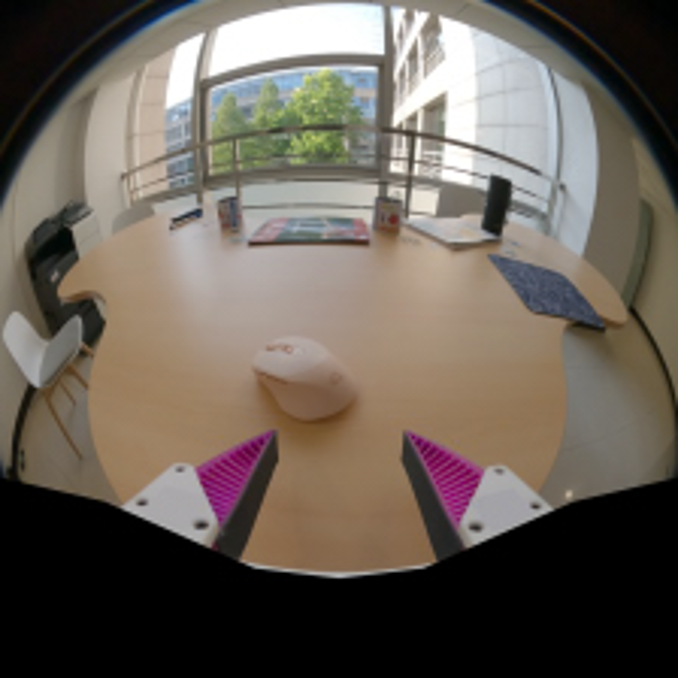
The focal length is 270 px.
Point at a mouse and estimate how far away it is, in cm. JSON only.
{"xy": [307, 382], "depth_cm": 22.5}
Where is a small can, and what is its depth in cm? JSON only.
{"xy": [385, 210], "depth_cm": 57.9}
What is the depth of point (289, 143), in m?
1.53
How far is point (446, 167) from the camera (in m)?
1.55
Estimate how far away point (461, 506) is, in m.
0.07
